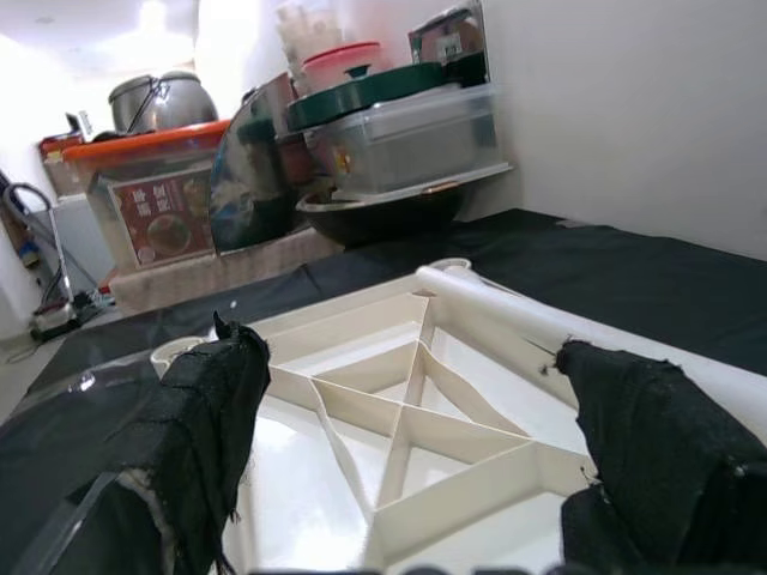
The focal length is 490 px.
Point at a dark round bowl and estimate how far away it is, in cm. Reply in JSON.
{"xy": [352, 224], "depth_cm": 88.9}
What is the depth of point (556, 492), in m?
0.295
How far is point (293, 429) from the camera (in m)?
0.401
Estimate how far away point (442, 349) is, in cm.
48.2
